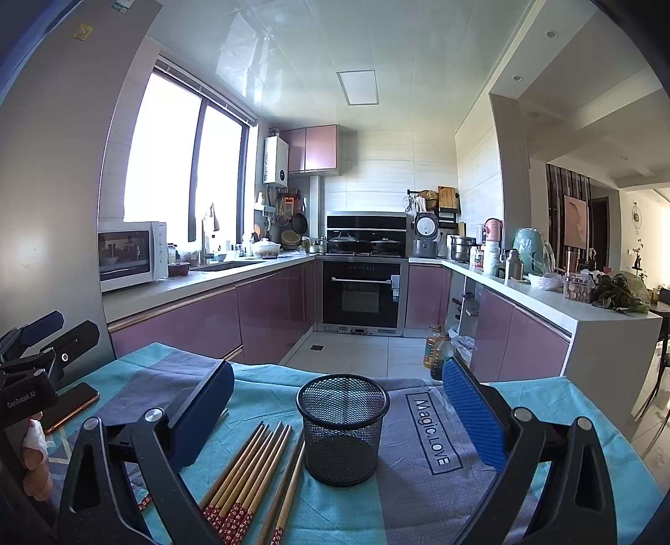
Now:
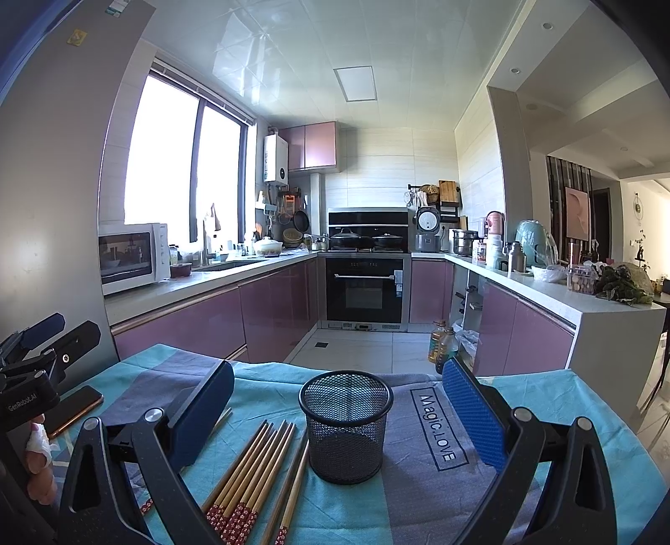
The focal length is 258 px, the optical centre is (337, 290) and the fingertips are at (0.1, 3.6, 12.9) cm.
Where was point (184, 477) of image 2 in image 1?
[183, 477]
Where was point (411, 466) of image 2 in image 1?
[406, 470]
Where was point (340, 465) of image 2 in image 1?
[335, 467]
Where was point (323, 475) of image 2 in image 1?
[319, 477]
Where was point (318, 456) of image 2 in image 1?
[314, 458]
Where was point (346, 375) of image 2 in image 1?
[343, 378]
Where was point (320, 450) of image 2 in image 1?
[316, 452]
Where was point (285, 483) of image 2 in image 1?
[281, 485]
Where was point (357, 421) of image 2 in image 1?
[353, 425]
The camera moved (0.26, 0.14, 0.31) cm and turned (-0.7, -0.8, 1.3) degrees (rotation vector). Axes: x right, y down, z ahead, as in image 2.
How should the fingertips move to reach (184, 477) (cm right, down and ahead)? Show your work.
Match in image 1: (183, 477)
Lens distortion: too large to triangulate
Depth ≈ 18.5 cm
Right of the camera ≈ -16.5 cm
Down from the camera ≈ 20.2 cm
Offset = (right, down, depth) - fingertips = (-16.5, 20.2, 18.5) - (0.1, 3.6, 12.9) = (-16.6, 16.6, 5.6) cm
Would closing now pinch that exact spot? no
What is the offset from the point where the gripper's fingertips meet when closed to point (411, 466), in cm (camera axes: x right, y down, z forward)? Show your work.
Match in image 1: (406, 470)
Lens distortion: too large to triangulate
Depth ≈ 22.2 cm
Right of the camera ≈ 8.1 cm
Down from the camera ≈ 19.0 cm
Offset = (right, down, depth) - fingertips = (8.1, 19.0, 22.2) - (0.1, 3.6, 12.9) = (8.0, 15.4, 9.3) cm
Would closing now pinch that exact spot? no
